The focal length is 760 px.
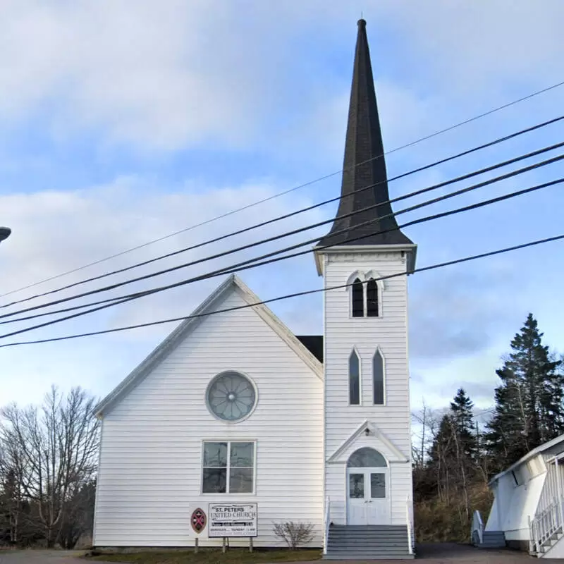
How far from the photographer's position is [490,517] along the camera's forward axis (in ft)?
102

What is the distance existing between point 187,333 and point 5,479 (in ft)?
57.9

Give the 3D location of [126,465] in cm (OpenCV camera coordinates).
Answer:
(-505, 597, 2481)

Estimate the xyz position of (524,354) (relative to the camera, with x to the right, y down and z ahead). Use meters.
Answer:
(17.47, 5.21, 55.06)

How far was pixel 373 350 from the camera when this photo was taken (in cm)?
2488

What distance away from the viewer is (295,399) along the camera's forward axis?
82.7 ft

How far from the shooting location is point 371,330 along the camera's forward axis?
82.3 ft

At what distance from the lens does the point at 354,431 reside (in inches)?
945

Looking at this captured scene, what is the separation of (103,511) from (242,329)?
291 inches

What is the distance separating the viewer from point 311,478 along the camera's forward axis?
80.0 ft

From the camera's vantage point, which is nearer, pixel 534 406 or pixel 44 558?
pixel 44 558

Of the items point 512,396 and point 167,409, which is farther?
point 512,396

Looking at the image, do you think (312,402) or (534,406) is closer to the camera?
(312,402)

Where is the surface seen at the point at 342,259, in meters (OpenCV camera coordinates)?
(2.06, -0.77, 25.80)

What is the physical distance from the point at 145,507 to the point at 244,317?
695cm

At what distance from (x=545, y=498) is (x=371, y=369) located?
6444 millimetres

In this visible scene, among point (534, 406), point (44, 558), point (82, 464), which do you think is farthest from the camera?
point (534, 406)

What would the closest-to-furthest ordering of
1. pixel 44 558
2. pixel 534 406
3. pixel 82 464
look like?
pixel 44 558
pixel 82 464
pixel 534 406

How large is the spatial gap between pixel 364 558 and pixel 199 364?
27.4ft

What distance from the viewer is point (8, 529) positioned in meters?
38.2

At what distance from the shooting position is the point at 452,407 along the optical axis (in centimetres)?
6066

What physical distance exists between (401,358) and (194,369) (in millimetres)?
6885

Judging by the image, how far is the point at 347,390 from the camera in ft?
80.1
